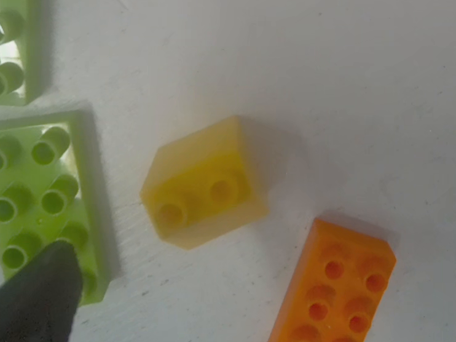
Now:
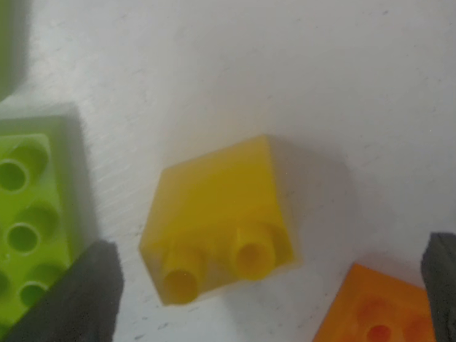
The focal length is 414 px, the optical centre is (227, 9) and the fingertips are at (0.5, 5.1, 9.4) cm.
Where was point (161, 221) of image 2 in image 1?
[157, 186]
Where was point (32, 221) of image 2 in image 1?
[59, 188]
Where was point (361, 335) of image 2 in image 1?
[320, 271]
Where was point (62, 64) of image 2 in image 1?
[79, 70]
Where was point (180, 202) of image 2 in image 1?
[171, 171]
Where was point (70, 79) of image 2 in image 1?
[85, 80]
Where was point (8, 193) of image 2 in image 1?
[41, 167]
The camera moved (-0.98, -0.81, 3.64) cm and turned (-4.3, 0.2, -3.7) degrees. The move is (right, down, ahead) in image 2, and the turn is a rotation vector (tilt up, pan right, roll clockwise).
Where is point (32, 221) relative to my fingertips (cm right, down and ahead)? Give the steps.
Match in image 1: (59, 188)
Lens distortion: small
Corrected for the turn = (59, 188) rotated by (4.3, -0.2, 3.7) degrees = (52, 142)
Disparity in y = 142 − 221 = -79 px
Pixels from centre = 142 − 9 = 133 px
Depth = (focal length × move down − pixels from centre × move ahead) / disparity = (414 × (-0.81) − 133 × 3.64) / (-79) = (-335.34 − 484.12) / (-79) = -819.46 / (-79) = 10.4 cm
Right of the camera ≈ -4.9 cm
Down from the camera ≈ 5.0 cm
From the fingertips = (right, down, depth) − fingertips = (-4.9, 5.0, 10.4) − (0.5, 5.1, 9.4) = (-5.4, -0.1, 1.0) cm
Between the fingers? no
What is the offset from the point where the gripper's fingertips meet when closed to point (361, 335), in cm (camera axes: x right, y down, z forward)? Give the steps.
Match in image 1: (320, 271)
Lens distortion: small
Corrected for the turn = (320, 271) rotated by (4.3, -0.2, 3.7) degrees = (299, 234)
Disparity in y = 234 − 335 = -101 px
Pixels from centre = 234 − 9 = 225 px
Depth = (focal length × move down − pixels from centre × move ahead) / disparity = (414 × (-0.81) − 225 × 3.64) / (-101) = (-335.34 − 819) / (-101) = -1154.34 / (-101) = 11.4 cm
Right of the camera ≈ 3.7 cm
Down from the camera ≈ 8.4 cm
From the fingertips = (right, down, depth) − fingertips = (3.7, 8.4, 11.4) − (0.5, 5.1, 9.4) = (3.2, 3.3, 2.0) cm
Between the fingers? no
